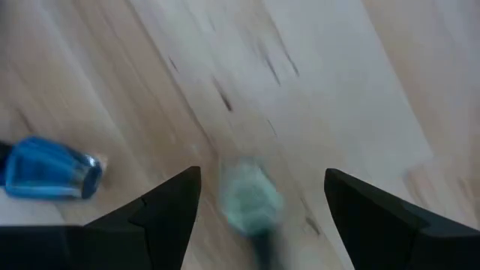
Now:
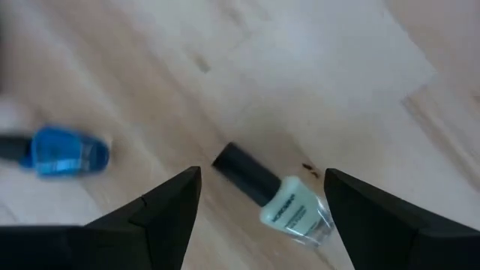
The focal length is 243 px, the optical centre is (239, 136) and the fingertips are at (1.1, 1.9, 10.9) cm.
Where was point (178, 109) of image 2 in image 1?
[191, 142]
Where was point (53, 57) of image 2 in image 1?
[56, 59]
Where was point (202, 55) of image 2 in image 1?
[226, 95]
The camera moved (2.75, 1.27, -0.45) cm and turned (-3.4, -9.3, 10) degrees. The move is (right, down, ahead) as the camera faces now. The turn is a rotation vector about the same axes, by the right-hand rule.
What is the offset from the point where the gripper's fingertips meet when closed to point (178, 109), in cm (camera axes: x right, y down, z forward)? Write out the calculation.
In image 1: (191, 142)
Lens distortion: small
With the camera's turn undone = (191, 142) rotated by (3.4, 9.3, -10) degrees = (231, 132)
Parallax in x = 231 - 178 = 53 px
Pixels from centre = 231 - 239 = -8 px
Depth = (focal length × move right - pixels from centre × move ahead) / parallax = (243 × 2.75 - (-8) × (-0.45)) / 53 = (668.25 - 3.6) / 53 = 664.65 / 53 = 12.5 cm
Right of the camera = (x - centre x) × depth / focal length = (178 - 239) × 12.5 / 243 = -3.1 cm
Down from the camera = (y - centre y) × depth / focal length = (109 - 136) × 12.5 / 243 = -1.4 cm
Offset = (right, down, depth) - fingertips = (-3.1, -1.4, 12.5) - (1.1, 1.9, 10.9) = (-4.2, -3.3, 1.6) cm
Between the fingers? no
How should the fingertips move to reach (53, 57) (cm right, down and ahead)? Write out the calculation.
In image 1: (56, 59)
Lens distortion: small
With the camera's turn undone = (56, 59) rotated by (3.4, 9.3, -10) degrees = (99, 79)
Parallax in x = 99 - 53 = 46 px
Pixels from centre = 99 - 239 = -140 px
Depth = (focal length × move right - pixels from centre × move ahead) / parallax = (243 × 2.75 - (-140) × (-0.45)) / 46 = (668.25 - 63) / 46 = 605.25 / 46 = 13.2 cm
Right of the camera = (x - centre x) × depth / focal length = (53 - 239) × 13.2 / 243 = -10.1 cm
Down from the camera = (y - centre y) × depth / focal length = (57 - 136) × 13.2 / 243 = -4.3 cm
Offset = (right, down, depth) - fingertips = (-10.1, -4.3, 13.2) - (1.1, 1.9, 10.9) = (-11.2, -6.2, 2.3) cm
Between the fingers? no
